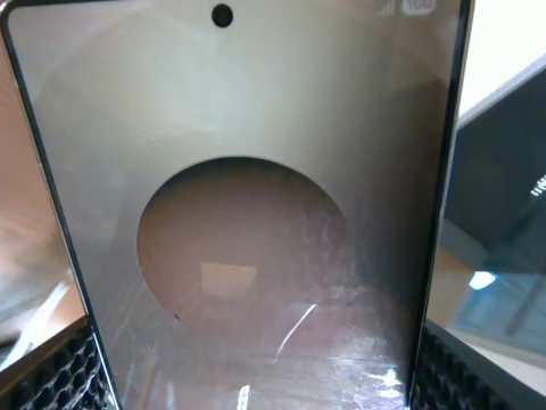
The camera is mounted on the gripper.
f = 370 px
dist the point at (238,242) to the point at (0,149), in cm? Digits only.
35
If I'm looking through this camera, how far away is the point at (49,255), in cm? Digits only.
55
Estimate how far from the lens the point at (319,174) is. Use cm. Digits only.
8
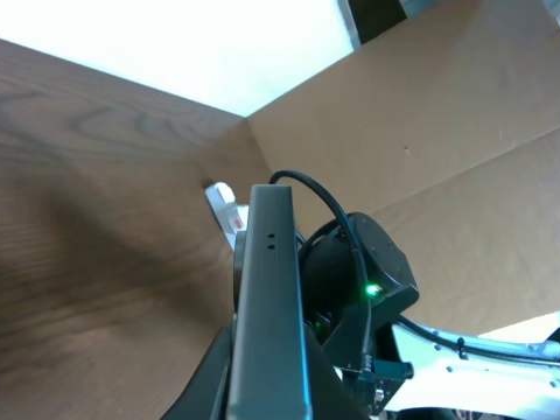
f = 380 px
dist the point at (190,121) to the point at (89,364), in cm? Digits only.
55
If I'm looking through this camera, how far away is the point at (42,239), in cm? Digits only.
36
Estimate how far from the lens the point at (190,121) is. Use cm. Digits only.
79
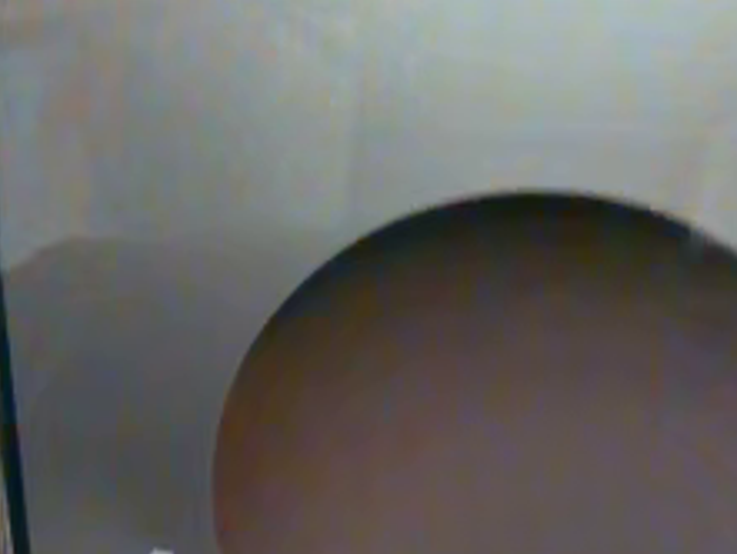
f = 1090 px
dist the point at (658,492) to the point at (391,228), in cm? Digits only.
3
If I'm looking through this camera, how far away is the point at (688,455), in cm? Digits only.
8
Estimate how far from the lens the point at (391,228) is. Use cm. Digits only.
8
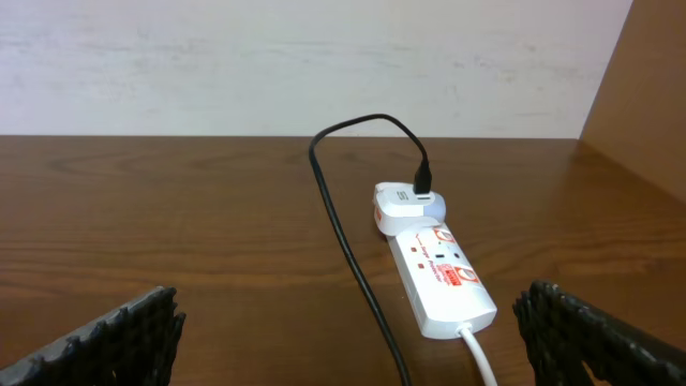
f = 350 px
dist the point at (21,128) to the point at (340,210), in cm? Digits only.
55
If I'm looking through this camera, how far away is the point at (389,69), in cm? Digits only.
57
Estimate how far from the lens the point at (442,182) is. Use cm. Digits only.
50
